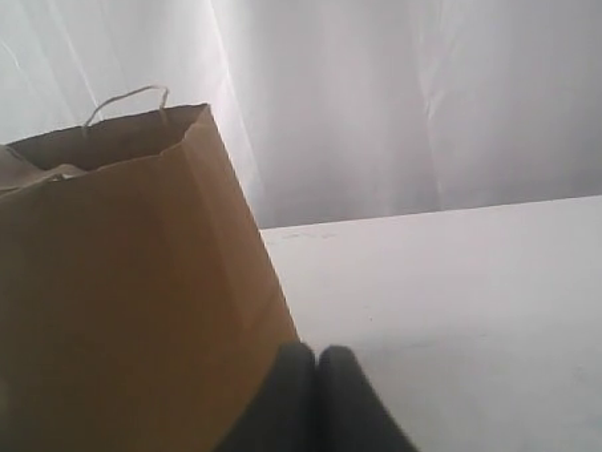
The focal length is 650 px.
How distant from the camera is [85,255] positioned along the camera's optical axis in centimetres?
37.9

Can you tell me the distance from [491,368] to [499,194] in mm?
392

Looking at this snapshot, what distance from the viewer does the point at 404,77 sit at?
2.734 feet

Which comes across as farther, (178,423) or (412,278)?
(412,278)

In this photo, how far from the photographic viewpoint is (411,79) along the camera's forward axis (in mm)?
833

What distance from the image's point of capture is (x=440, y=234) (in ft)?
2.522

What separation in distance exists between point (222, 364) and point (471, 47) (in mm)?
559

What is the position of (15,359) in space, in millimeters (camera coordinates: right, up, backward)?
(-176, -82, -413)

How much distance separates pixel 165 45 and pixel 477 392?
0.606 m

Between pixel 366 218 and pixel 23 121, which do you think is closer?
pixel 366 218

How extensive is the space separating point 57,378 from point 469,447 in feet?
0.962

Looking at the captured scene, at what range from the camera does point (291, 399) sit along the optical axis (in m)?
0.094

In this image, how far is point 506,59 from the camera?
80.4cm

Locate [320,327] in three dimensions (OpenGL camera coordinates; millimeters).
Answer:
(20, -102, -655)

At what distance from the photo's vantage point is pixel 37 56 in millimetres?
940

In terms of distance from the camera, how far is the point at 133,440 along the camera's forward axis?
1.440 ft

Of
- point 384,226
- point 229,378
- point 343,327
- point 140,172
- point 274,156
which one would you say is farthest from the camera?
point 274,156

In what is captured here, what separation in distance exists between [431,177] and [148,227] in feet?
1.917

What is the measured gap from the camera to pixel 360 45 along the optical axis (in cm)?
82.1

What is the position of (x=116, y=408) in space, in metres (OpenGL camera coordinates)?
(-0.118, -0.117, -0.427)

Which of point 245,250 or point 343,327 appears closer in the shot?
point 245,250

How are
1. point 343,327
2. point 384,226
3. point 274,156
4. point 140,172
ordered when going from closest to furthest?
point 140,172, point 343,327, point 384,226, point 274,156

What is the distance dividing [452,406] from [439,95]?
44.7 cm
